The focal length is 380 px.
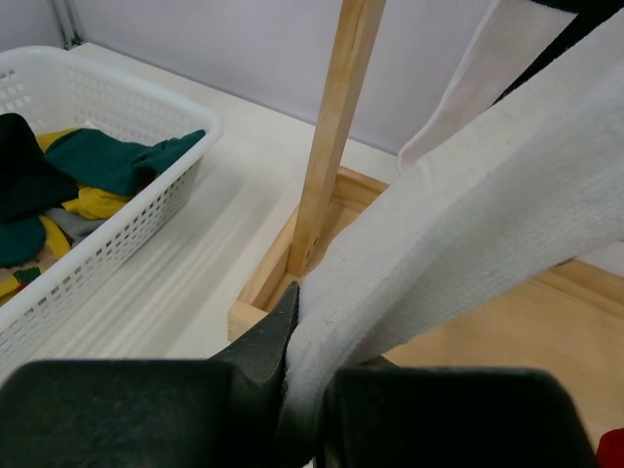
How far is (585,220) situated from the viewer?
7.3 cm

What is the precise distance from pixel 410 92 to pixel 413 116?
37mm

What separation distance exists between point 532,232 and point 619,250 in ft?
1.969

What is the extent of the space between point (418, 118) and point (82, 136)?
0.442 metres

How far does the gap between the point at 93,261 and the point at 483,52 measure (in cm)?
31.0

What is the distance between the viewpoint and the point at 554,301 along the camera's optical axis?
43.9cm

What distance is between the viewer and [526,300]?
43.4cm

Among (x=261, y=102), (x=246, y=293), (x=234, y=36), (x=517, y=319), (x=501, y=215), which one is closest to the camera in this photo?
(x=501, y=215)

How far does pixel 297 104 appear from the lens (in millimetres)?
625

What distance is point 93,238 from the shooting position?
0.891 ft

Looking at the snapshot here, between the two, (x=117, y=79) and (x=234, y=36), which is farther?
(x=234, y=36)

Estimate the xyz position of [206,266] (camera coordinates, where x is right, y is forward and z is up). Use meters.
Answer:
(-0.110, 0.398, -0.031)

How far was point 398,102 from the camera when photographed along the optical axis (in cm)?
56.2

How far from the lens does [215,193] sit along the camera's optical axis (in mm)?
471

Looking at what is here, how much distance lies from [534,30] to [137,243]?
358 mm

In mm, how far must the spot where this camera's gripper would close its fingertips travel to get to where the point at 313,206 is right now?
184

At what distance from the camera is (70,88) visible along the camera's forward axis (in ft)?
1.450

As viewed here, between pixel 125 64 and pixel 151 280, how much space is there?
1.481ft

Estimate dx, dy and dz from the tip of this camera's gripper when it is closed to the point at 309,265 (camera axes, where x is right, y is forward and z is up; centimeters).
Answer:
(0.1, 26.2, -1.0)

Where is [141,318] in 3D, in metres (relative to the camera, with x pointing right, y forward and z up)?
(-0.156, 0.349, -0.074)

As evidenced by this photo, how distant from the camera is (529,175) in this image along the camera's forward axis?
7.5cm

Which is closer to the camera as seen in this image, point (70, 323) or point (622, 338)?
point (70, 323)

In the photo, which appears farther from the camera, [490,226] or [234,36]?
[234,36]

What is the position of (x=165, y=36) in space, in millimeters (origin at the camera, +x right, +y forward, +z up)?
(-246, 635, 337)

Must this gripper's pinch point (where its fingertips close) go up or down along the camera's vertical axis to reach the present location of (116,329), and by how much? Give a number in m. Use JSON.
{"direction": "down", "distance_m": 0.062}

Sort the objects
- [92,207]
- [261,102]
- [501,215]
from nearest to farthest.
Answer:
[501,215] → [92,207] → [261,102]

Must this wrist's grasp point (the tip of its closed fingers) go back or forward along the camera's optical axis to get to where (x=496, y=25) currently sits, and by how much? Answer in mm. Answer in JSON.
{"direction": "forward", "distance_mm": 56}
